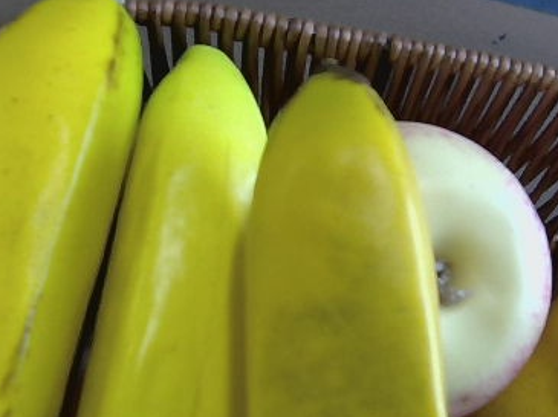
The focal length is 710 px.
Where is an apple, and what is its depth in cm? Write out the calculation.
Position in the image: (485, 223)
Edges: (465, 138), (508, 382)
Size in the image = √((508 − 465)² + (382 − 138)²) = 248 px
Real size ≈ 6.0 cm
Distance from the camera = focal length × real size ÷ size in the image = 710 × 6.0 ÷ 248 = 17.2 cm
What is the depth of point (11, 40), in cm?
15.9
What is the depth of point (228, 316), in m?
0.145
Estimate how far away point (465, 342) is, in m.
0.162
